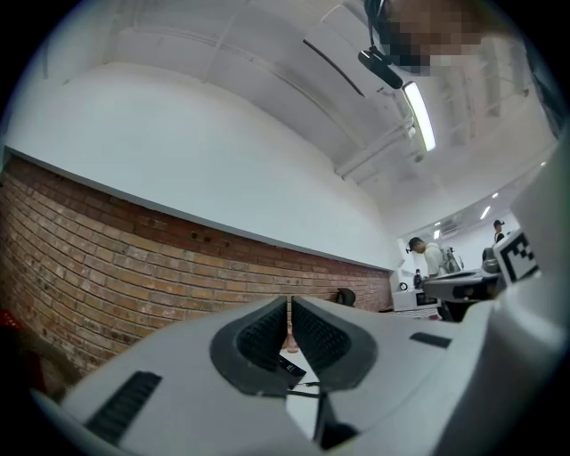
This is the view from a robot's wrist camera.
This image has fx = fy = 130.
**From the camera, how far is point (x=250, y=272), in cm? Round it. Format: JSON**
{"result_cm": 77}

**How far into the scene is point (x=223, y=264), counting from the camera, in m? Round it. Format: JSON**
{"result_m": 0.70}

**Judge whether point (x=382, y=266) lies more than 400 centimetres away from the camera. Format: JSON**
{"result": false}

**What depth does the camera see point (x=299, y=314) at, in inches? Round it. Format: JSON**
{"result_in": 4}

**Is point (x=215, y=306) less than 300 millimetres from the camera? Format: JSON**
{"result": false}

